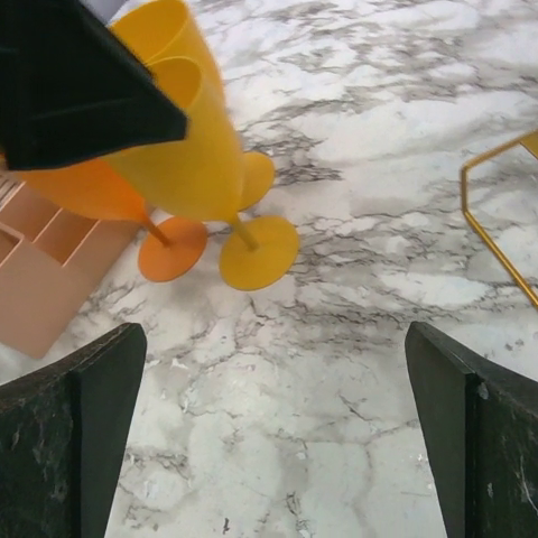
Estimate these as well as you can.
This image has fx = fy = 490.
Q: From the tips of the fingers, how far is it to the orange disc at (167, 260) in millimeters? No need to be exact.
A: around 324 millimetres
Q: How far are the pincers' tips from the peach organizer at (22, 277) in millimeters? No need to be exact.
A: around 346 millimetres
